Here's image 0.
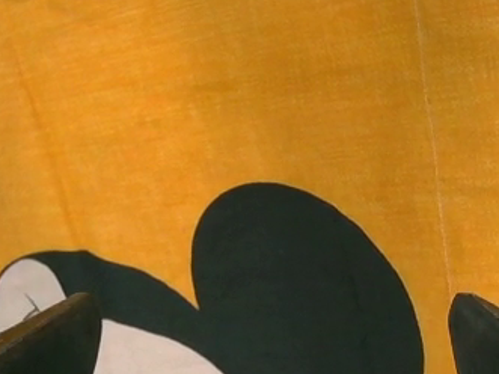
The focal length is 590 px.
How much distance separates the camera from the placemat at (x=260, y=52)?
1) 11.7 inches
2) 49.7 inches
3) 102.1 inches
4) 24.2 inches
1) 11.7 inches

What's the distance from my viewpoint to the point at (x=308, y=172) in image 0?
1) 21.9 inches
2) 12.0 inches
2) 12.0 inches

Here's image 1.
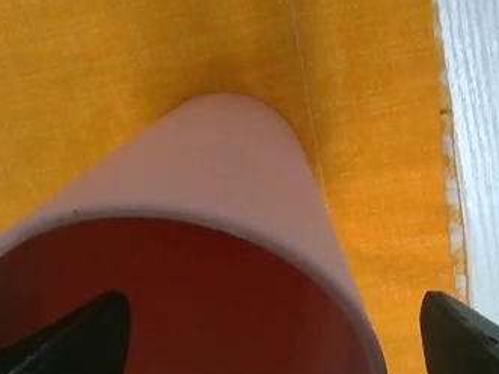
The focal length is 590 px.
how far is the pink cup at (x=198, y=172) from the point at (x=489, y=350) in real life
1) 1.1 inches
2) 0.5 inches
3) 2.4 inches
3) 2.4 inches

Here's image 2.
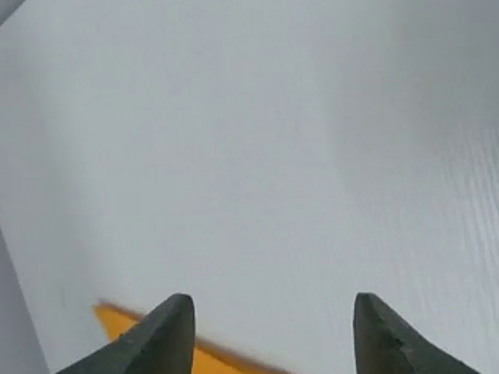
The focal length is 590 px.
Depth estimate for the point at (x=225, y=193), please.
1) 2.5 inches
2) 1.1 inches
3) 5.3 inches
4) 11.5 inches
4) 11.5 inches

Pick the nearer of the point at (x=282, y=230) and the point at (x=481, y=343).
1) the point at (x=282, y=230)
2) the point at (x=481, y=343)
2) the point at (x=481, y=343)

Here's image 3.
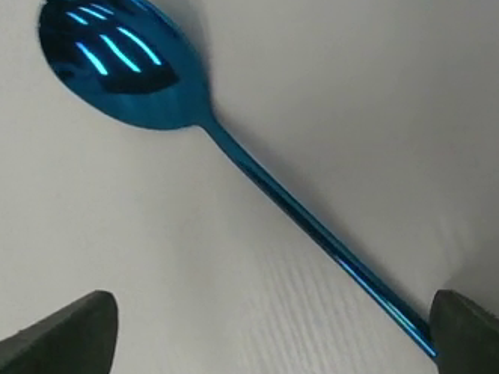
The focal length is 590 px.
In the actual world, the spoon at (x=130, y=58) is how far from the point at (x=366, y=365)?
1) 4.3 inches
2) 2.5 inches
1) 4.3 inches

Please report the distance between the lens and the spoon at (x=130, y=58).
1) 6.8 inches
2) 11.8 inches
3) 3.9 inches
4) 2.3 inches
1) 6.8 inches

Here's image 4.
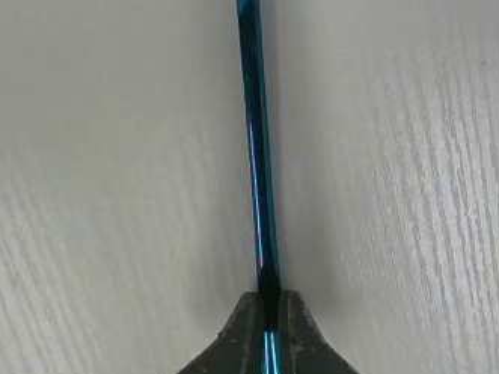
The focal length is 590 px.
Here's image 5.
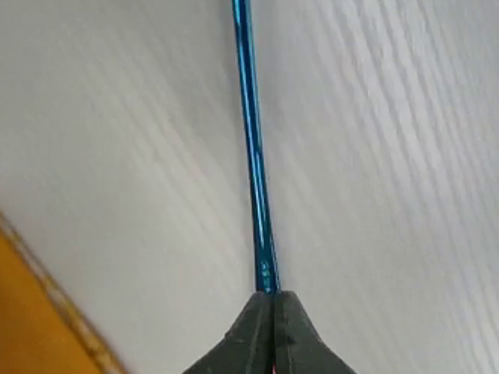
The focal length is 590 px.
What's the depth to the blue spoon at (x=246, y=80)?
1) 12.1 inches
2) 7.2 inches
2) 7.2 inches

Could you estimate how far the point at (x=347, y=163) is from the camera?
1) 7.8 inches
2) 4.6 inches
1) 7.8 inches

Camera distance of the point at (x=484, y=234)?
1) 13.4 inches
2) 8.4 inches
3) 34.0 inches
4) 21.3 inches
2) 8.4 inches

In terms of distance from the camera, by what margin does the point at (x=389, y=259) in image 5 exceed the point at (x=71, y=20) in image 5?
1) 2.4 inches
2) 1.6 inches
2) 1.6 inches

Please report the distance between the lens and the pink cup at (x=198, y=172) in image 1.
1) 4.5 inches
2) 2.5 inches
1) 4.5 inches

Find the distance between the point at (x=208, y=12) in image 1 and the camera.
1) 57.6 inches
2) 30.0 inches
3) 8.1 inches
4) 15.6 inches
3) 8.1 inches

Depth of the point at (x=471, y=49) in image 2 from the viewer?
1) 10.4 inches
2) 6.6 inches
2) 6.6 inches

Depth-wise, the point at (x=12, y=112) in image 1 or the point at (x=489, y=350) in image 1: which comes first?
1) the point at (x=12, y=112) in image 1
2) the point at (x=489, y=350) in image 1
2) the point at (x=489, y=350) in image 1

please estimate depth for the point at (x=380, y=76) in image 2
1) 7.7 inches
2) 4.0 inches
1) 7.7 inches

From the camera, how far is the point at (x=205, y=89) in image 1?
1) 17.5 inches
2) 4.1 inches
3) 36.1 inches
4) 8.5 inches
4) 8.5 inches

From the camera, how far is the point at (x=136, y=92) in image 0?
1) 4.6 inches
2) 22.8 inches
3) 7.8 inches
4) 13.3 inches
4) 13.3 inches

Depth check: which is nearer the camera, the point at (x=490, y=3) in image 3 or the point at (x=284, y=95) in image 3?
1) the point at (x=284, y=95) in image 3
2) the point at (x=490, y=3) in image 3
2) the point at (x=490, y=3) in image 3

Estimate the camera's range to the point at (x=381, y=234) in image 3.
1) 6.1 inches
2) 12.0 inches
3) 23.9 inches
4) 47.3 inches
1) 6.1 inches

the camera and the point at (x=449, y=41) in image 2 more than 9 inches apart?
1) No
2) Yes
1) No

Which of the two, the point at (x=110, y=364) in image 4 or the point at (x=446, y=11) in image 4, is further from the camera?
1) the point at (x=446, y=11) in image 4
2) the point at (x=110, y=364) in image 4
2) the point at (x=110, y=364) in image 4

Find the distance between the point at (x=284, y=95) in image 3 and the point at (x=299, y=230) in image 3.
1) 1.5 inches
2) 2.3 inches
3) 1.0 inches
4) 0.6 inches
1) 1.5 inches

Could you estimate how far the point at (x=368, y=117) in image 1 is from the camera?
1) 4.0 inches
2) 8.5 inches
2) 8.5 inches

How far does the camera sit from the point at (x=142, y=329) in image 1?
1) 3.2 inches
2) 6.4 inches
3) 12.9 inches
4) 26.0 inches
2) 6.4 inches

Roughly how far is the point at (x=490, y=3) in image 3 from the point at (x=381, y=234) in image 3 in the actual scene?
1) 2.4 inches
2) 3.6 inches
1) 2.4 inches

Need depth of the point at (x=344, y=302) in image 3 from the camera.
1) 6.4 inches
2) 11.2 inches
1) 6.4 inches

